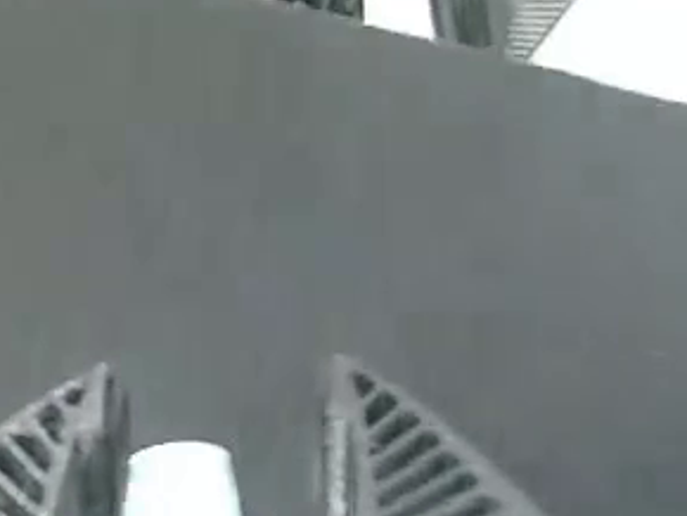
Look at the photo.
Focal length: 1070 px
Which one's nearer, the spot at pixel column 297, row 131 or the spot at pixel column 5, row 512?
spot at pixel column 5, row 512
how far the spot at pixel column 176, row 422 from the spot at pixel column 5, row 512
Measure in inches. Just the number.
3.1
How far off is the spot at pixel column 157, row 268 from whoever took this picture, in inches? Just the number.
7.3
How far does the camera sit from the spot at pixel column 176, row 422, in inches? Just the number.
6.9
